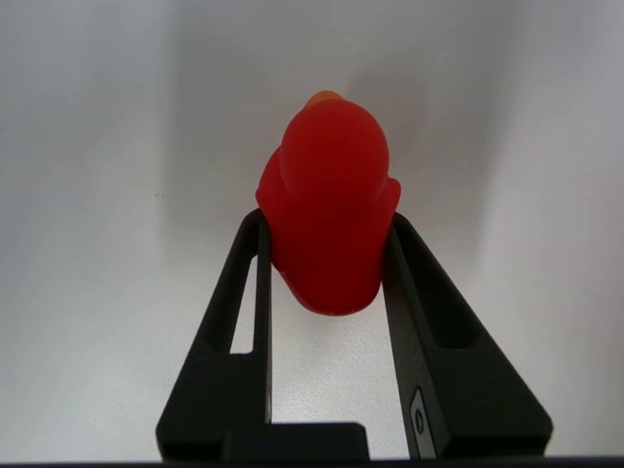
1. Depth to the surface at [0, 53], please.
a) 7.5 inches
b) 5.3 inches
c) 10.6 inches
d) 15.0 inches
b
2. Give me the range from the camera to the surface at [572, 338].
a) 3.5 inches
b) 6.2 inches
b
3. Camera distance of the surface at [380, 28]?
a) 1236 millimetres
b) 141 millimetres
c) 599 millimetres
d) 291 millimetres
b
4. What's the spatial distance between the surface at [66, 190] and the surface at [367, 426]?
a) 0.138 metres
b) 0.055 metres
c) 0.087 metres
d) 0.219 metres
a
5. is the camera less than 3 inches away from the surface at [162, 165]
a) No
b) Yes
a
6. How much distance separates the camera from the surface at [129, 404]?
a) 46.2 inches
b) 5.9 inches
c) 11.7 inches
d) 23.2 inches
b
